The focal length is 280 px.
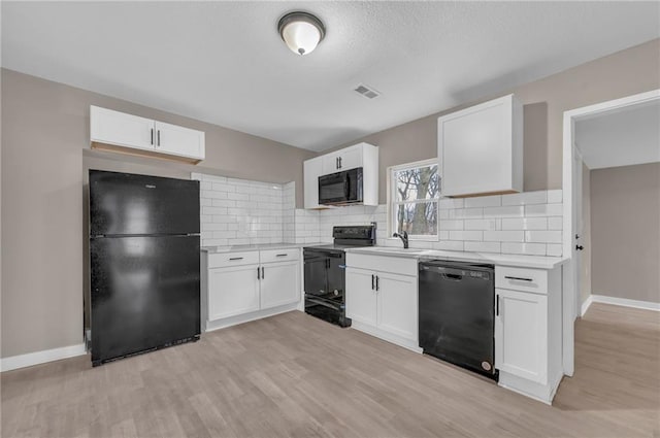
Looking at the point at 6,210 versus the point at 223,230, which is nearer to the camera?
the point at 6,210

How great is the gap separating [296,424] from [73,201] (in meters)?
2.66

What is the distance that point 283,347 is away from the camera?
272 cm

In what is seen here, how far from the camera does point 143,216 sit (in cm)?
260

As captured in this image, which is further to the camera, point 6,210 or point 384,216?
point 384,216

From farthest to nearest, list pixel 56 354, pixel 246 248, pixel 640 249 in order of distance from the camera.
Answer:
pixel 640 249, pixel 246 248, pixel 56 354

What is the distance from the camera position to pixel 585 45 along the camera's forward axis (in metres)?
1.98

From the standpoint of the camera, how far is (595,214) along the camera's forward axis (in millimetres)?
4637

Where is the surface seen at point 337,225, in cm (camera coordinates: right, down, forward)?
(12, 9, 427)

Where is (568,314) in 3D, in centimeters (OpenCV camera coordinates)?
(189, 76, 224)

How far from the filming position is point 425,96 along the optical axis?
2.75 metres

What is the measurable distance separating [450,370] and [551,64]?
2537mm

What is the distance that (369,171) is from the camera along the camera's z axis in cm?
362

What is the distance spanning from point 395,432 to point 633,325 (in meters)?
3.65

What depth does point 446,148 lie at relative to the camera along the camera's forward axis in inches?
106

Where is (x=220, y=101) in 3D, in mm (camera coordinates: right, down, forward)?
(-1102, -1180, 2840)

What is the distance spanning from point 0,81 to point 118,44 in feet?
3.98

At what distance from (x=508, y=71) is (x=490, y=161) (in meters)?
0.73

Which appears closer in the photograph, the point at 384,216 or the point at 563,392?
the point at 563,392

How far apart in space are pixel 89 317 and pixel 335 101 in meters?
3.22

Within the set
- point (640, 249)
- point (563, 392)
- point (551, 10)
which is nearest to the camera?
point (551, 10)

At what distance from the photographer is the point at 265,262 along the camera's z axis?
139 inches

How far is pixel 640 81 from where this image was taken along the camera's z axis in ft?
6.48
